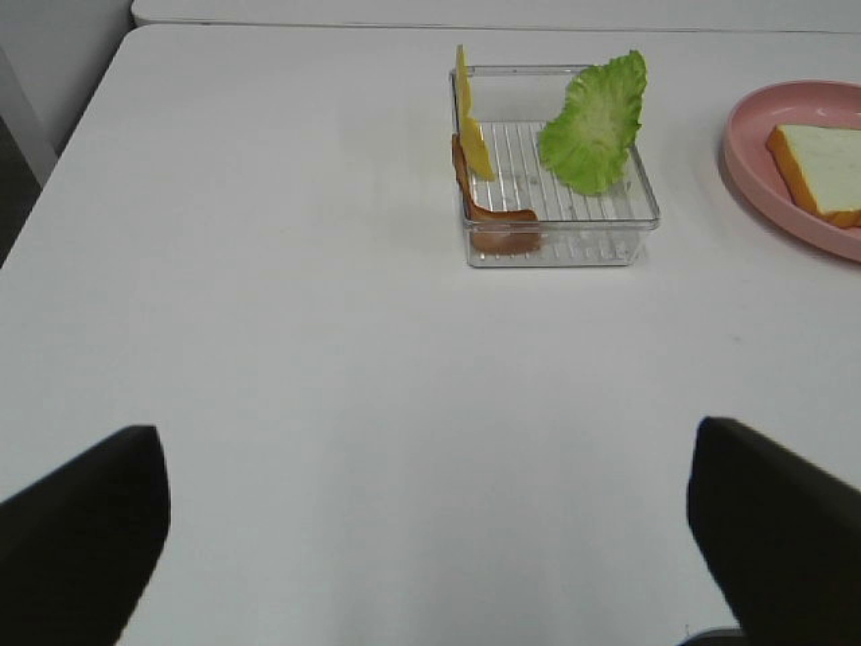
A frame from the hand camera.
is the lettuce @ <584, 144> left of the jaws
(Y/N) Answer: N
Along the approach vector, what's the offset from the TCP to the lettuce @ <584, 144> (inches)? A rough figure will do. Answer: 16 inches
